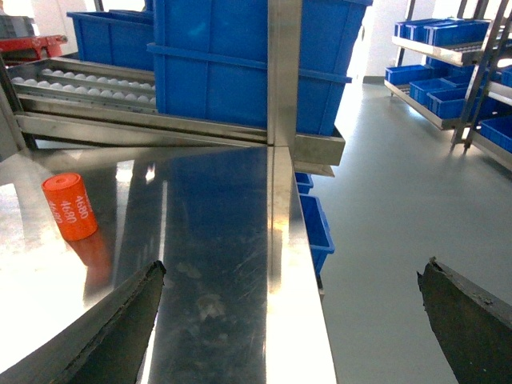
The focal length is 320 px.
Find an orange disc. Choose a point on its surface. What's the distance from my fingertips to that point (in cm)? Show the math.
Where the fingertips would meet: at (288, 272), depth ≈ 10.1 cm
Orange disc: at (65, 188), depth ≈ 40.7 cm
Forward = object depth - fingertip depth = 40.7 - 10.1 = 30.6 cm
Right of the fingertips ≈ -25.7 cm
Down from the fingertips ≈ -3.7 cm
Distance = sqrt(forward^2 + right^2 + down^2) = sqrt(30.6^2 + (-25.7)^2 + (-3.7)^2) = 40.1 cm
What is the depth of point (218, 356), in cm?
30.0
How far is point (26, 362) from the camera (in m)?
0.064
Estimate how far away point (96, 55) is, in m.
1.174
